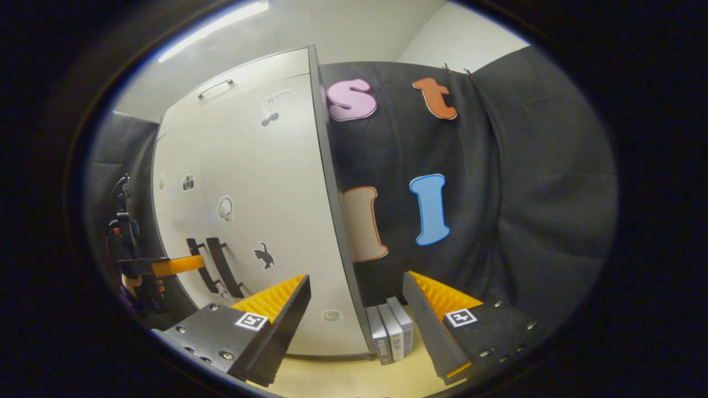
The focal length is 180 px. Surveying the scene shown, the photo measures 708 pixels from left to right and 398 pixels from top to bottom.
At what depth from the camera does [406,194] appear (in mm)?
598

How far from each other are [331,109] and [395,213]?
1.592 ft

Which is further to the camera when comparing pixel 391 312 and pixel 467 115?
pixel 467 115

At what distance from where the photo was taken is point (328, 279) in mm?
292

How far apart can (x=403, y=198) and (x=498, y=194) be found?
46.9 centimetres

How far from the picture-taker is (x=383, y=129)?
1.888 ft

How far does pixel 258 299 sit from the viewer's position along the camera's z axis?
0.091 m

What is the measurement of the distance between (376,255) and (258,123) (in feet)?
1.930

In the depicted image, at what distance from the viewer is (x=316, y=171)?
27.5 centimetres

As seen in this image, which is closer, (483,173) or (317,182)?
(317,182)

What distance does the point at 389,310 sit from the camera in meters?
0.344

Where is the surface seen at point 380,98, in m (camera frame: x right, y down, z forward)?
(0.100, -0.454, 0.565)

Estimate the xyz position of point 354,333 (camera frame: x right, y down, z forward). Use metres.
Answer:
(-0.001, 0.336, 0.303)

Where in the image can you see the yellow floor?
(342, 378)

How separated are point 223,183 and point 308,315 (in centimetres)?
35.3

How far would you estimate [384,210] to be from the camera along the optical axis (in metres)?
0.606

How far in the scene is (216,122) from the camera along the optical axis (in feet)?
0.862
